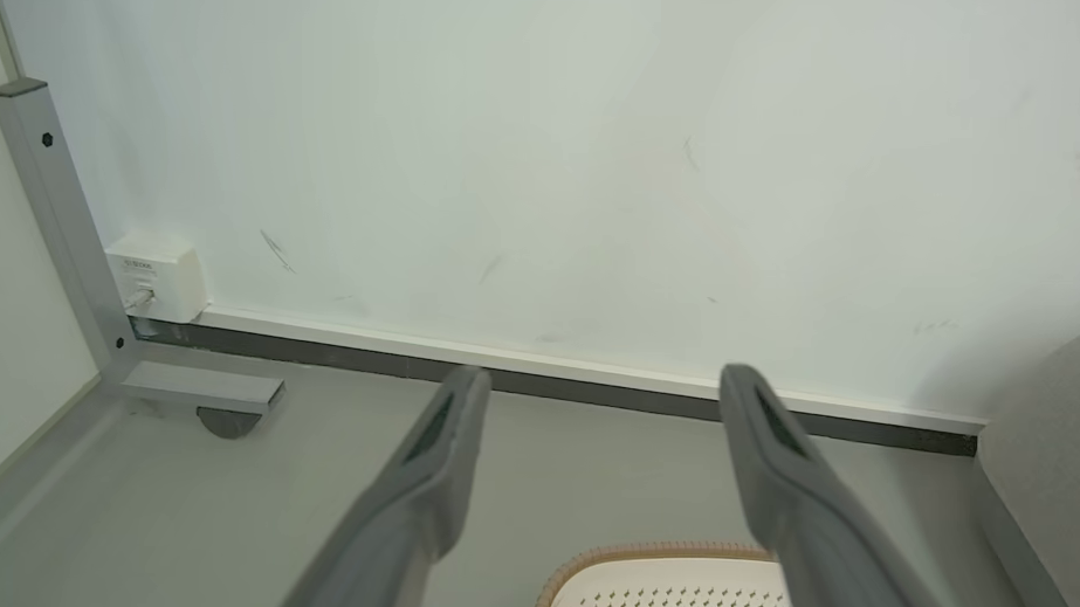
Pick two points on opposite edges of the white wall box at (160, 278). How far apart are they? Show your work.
Physical size ≈ 11.1 cm
Edges: (145, 233), (174, 321)
Size in pixels = √((174 - 145)² + (321 - 233)²) = 93 px
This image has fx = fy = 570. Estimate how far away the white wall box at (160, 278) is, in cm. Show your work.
Distance from the camera = focal length · physical size / size in pixels = 570 · 11.1 / 93 = 68.0 cm
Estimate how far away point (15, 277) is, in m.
0.491
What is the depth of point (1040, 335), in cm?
73.3
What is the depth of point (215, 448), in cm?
65.5
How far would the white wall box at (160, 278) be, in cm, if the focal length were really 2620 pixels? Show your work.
Distance from the camera = focal length · physical size / size in pixels = 2620 · 11.1 / 93 = 312.7 cm
